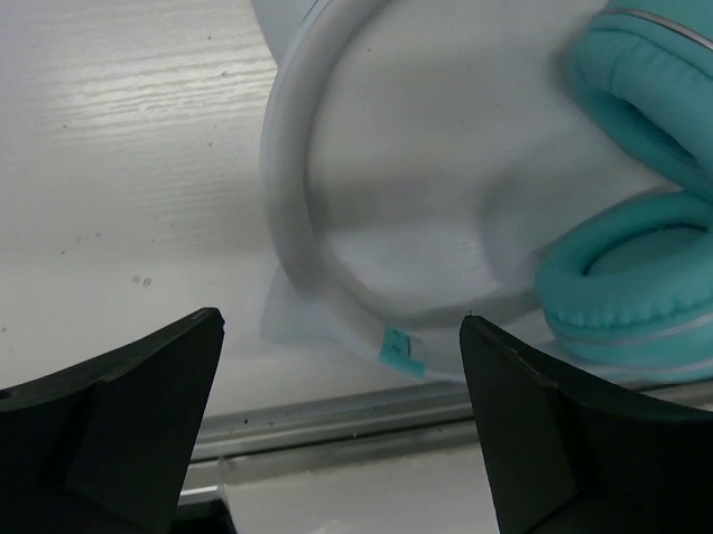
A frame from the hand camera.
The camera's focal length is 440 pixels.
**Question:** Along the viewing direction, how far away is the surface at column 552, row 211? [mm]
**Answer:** approx. 206 mm

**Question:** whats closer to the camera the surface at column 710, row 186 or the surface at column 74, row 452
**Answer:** the surface at column 74, row 452

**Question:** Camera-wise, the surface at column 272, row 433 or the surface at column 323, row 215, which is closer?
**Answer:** the surface at column 323, row 215

